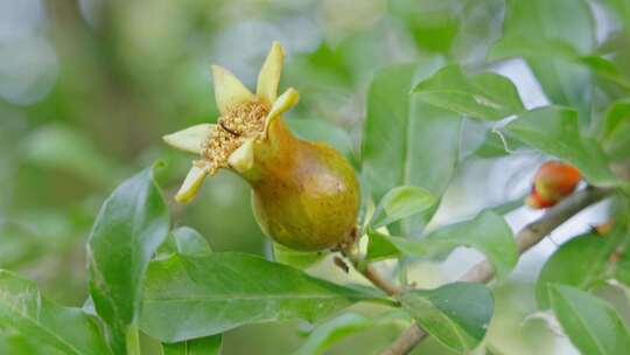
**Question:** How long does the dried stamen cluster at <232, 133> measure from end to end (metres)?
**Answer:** 0.020 metres

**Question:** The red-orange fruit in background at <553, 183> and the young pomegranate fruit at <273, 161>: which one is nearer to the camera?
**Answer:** the young pomegranate fruit

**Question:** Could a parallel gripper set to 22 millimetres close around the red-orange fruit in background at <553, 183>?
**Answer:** yes

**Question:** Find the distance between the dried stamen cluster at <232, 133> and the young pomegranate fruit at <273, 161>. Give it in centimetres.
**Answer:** 1.4 centimetres

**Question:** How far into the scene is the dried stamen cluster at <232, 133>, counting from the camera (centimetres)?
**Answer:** 31.3 centimetres

